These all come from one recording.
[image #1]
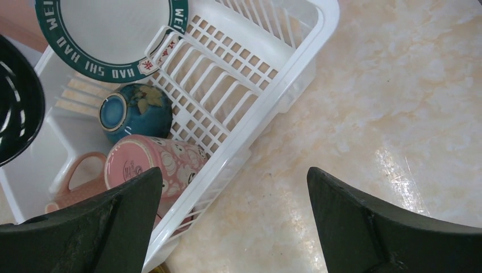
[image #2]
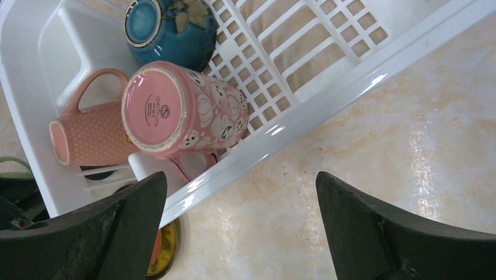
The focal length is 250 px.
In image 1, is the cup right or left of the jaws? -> left
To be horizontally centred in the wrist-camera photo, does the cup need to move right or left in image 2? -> right
